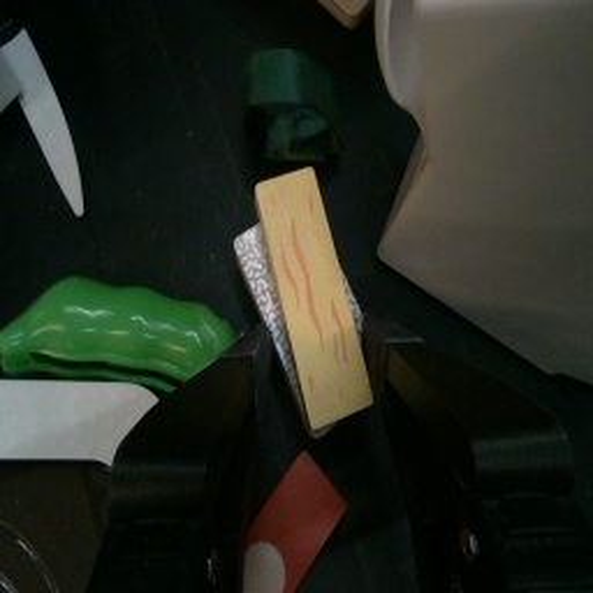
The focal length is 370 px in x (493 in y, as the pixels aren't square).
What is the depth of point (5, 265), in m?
0.159
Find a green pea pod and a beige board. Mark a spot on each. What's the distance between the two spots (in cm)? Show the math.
Green pea pod: pixel (79, 327), depth ≈ 12.8 cm
Beige board: pixel (306, 269), depth ≈ 13.8 cm
Difference in the image plane ≈ 8.2 cm
Depth difference = 13.8 − 12.8 = 1.0 cm
Distance = √(difference in the image plane² + depth difference²) = √(8.2² + 1.0²) = 8.3 cm
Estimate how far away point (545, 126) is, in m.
0.088
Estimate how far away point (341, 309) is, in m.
0.136
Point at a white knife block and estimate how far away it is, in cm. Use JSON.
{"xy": [492, 214], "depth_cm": 11.7}
